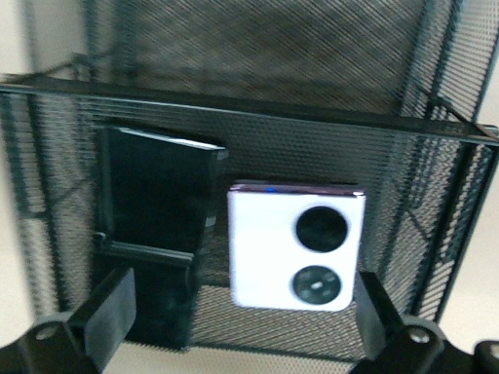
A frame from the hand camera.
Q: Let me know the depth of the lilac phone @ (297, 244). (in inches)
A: 8.7 in
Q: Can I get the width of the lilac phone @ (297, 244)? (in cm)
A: 7.6 cm
